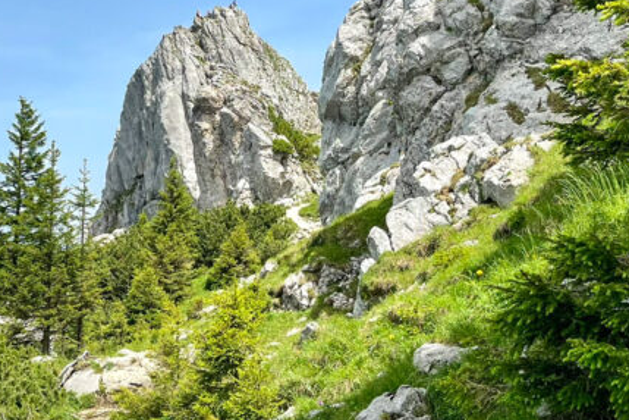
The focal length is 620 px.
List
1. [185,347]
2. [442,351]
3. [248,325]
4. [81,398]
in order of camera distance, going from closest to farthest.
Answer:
[442,351]
[248,325]
[185,347]
[81,398]

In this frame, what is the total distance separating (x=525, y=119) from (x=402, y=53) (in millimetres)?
12070

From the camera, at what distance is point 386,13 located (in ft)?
166

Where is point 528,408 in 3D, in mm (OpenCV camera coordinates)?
(1612, 1497, 5255)

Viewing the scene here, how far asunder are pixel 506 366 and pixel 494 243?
31.3 ft

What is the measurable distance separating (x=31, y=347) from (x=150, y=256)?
1176cm

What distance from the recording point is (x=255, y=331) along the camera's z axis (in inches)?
548

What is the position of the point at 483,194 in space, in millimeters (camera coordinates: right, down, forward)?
(4801, -545, 18877)

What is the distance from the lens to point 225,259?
1505 inches

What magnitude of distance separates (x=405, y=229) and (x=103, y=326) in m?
16.8

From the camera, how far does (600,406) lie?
5.16 m

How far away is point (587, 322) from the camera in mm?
5093

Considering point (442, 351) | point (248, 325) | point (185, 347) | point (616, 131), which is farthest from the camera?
point (185, 347)

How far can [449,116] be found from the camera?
39.0 m

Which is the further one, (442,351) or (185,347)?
(185,347)

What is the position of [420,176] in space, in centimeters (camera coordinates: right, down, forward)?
(379, -132, 2360)

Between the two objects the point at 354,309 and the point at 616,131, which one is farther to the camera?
the point at 354,309

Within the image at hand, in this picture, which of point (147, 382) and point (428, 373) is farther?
point (147, 382)

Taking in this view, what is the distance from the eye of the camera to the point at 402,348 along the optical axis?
12.3 metres

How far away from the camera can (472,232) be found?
16473 mm

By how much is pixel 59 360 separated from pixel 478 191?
1958 centimetres

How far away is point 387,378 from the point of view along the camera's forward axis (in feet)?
36.2

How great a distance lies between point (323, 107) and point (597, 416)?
5137 cm
